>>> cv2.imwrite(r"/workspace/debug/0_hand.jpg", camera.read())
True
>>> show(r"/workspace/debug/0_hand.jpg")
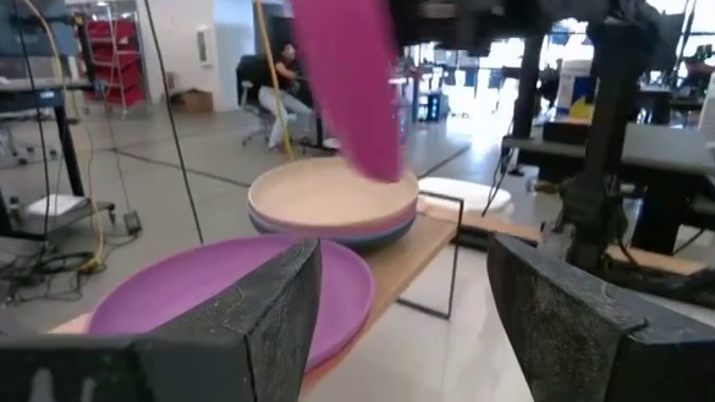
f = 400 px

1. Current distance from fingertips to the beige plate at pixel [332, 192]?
403 mm
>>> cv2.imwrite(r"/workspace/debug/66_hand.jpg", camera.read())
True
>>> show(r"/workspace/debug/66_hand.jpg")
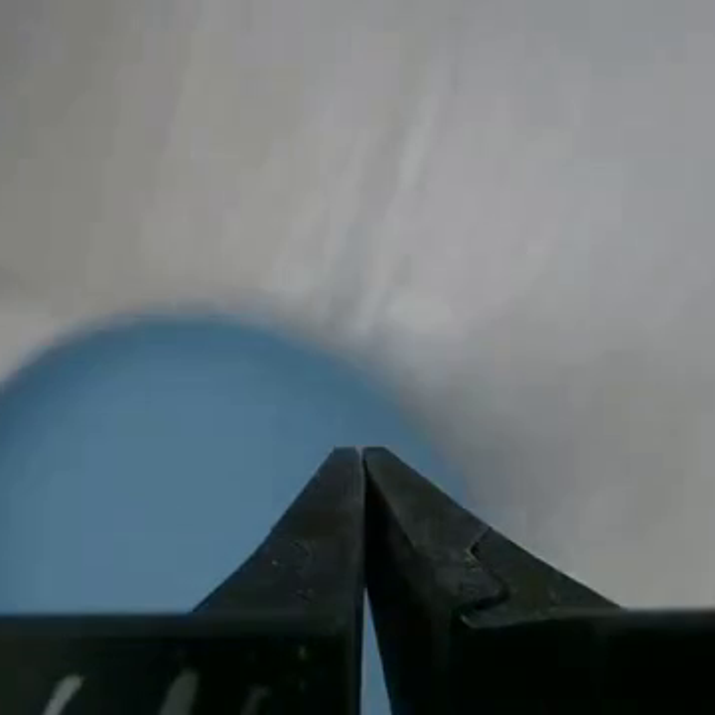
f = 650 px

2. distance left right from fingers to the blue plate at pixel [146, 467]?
left by 68 mm
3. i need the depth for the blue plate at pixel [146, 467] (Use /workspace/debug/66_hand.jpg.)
225 mm
